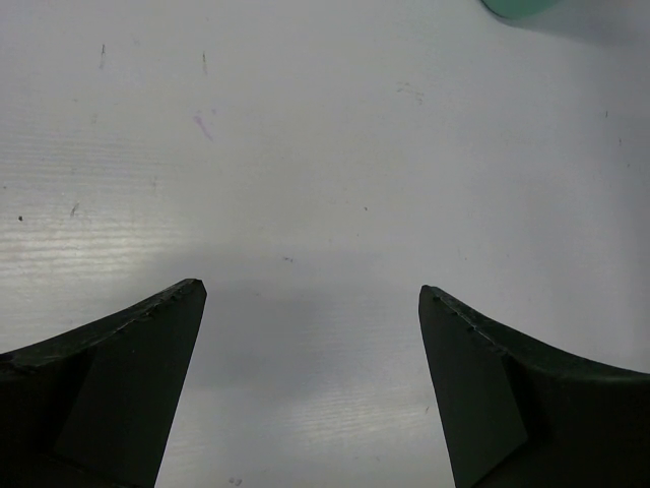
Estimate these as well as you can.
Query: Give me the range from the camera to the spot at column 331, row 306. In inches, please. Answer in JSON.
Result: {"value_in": 12}
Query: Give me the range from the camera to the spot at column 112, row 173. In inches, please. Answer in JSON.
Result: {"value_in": 10}
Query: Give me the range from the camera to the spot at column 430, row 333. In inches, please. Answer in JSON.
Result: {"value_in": 5}
